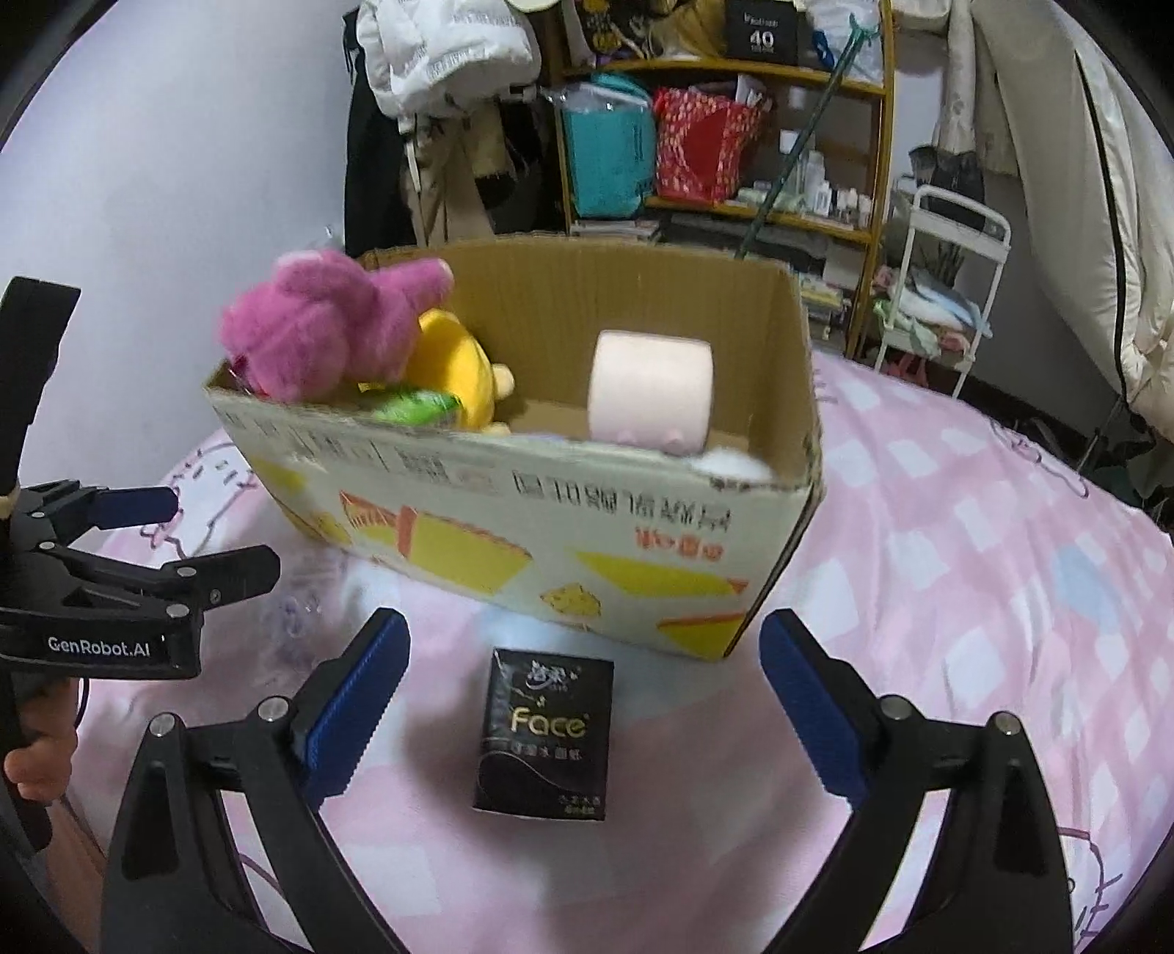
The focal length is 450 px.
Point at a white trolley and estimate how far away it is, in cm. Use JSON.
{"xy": [946, 293], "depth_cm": 62.1}
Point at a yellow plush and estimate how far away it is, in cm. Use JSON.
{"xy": [456, 374], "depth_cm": 22.5}
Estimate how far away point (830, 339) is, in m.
0.873
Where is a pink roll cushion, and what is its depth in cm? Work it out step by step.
Position in the image: (650, 388)
Endpoints: (589, 385), (712, 401)
Apparent size = sqrt((712 - 589)^2 + (401 - 385)^2) = 124 px
Physical size ≈ 5.1 cm
Depth = focal length * physical size / apparent size = 450 * 5.1 / 124 = 18.5 cm
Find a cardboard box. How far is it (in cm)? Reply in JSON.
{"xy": [557, 543], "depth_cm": 13.5}
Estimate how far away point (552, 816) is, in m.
0.126
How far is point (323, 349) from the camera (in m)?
0.143
